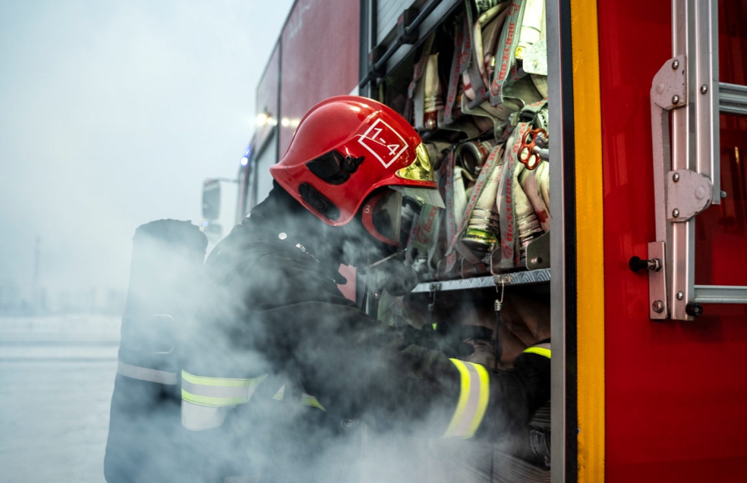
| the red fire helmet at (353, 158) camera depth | 114.3 cm |
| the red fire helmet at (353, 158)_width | 27.1 cm |
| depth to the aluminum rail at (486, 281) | 117.5 cm |
